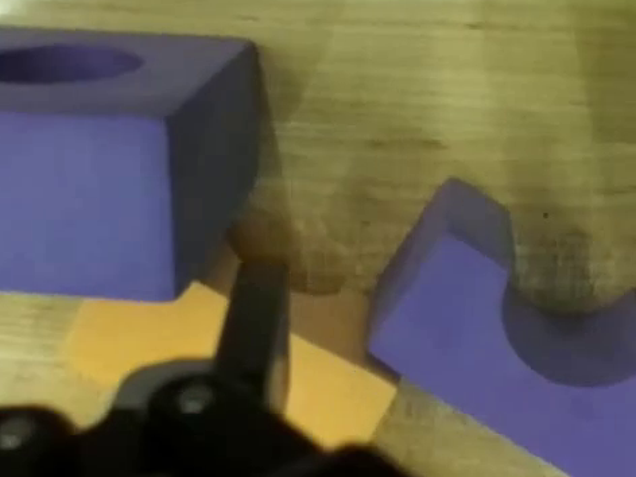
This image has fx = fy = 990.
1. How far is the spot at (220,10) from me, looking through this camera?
247 mm
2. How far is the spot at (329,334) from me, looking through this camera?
241 mm
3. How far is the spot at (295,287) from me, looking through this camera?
273 mm
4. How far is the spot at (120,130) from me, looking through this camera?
181 mm
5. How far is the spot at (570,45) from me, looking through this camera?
234 mm
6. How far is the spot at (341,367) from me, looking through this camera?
234 mm
